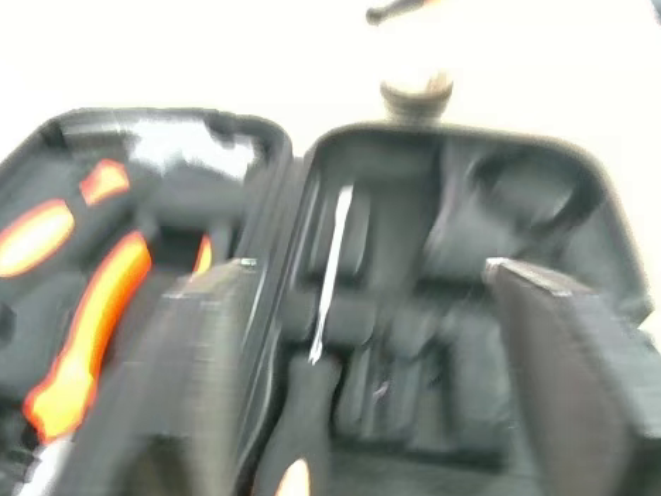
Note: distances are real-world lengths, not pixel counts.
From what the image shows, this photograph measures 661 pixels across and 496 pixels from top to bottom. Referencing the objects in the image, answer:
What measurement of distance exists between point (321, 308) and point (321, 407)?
0.146ft

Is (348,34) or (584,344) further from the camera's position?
(348,34)

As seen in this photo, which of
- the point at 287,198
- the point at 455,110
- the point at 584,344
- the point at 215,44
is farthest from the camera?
the point at 215,44

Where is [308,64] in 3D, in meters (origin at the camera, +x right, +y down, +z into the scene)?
(-0.015, -0.131, 0.397)

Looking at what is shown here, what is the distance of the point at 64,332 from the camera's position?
208 millimetres

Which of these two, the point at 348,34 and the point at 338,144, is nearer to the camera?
the point at 338,144

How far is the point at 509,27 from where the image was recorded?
0.440 m

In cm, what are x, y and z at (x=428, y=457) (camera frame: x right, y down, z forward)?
(3.3, 7.0, 18.5)

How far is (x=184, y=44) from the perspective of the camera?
41.8 centimetres

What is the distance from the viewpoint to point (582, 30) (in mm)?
439

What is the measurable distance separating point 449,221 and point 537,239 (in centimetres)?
4.0

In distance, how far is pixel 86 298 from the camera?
0.717 ft

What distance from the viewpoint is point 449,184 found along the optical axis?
0.272 m

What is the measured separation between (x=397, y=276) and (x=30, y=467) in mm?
148

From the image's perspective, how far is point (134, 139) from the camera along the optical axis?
0.296 metres

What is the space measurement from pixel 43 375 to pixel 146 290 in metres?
0.051

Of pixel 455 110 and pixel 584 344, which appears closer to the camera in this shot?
pixel 584 344

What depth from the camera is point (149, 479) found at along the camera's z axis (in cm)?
9.4

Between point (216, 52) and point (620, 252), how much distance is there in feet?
1.006

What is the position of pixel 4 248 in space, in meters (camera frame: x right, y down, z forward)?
(-0.140, 0.000, 0.238)

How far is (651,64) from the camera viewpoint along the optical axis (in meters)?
0.401

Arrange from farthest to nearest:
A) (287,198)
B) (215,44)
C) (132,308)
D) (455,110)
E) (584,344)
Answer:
(215,44), (455,110), (287,198), (132,308), (584,344)

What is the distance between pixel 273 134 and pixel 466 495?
0.642 feet
